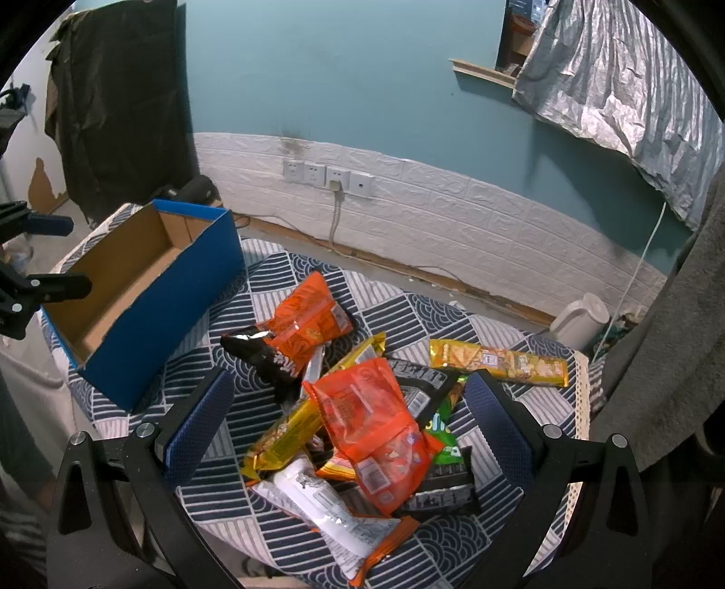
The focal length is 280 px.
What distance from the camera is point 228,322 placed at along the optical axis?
35.9 centimetres

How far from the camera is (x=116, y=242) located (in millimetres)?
365

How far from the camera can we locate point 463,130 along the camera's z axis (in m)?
0.605

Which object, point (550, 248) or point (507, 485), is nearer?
point (507, 485)

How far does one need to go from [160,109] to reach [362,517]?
1294mm

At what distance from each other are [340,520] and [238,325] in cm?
27.9

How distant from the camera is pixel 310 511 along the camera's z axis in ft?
0.584

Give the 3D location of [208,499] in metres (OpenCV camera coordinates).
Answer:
(-0.148, 0.214, 0.203)

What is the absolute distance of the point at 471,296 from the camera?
945mm

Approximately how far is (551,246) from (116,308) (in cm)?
110.9

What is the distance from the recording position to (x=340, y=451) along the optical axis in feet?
0.743

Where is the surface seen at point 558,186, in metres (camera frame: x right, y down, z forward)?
(0.575, -0.298, 0.574)

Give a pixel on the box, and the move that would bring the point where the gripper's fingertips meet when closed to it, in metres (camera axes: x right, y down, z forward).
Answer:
(150, 295), offset (-0.230, -0.035, 0.130)

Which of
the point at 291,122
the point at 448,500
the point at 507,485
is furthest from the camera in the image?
the point at 291,122

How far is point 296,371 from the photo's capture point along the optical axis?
0.298 metres

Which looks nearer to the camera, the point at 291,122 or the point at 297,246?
the point at 291,122

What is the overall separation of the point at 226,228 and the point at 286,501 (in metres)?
0.356

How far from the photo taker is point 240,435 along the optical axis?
0.274m

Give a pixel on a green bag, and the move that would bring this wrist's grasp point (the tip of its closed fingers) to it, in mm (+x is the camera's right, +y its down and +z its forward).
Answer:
(447, 435), offset (99, 111, 123)
